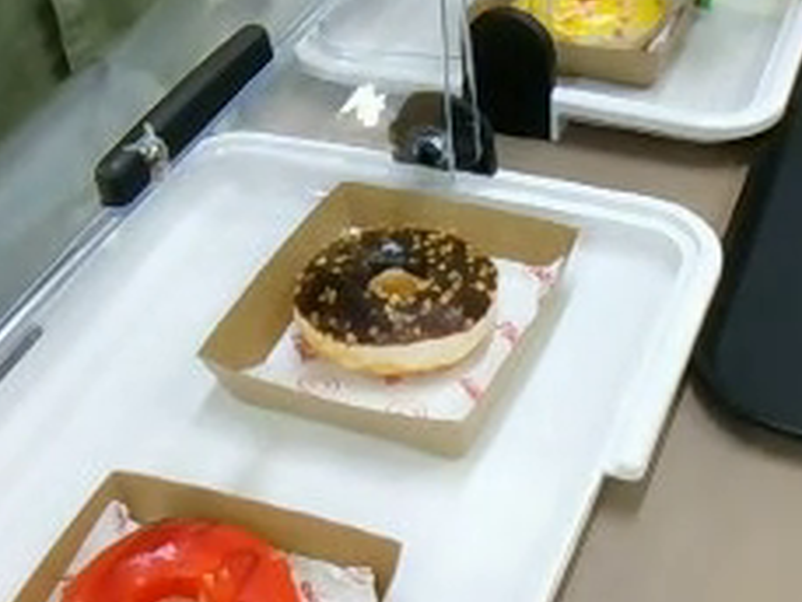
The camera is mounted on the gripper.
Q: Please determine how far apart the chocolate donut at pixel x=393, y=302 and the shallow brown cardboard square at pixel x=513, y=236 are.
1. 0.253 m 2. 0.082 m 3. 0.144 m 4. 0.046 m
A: 2. 0.082 m
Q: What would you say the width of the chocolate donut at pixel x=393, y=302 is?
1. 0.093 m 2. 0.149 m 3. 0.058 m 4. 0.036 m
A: 1. 0.093 m
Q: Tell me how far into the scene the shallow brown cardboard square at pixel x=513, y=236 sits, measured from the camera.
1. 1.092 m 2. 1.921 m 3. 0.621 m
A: 3. 0.621 m
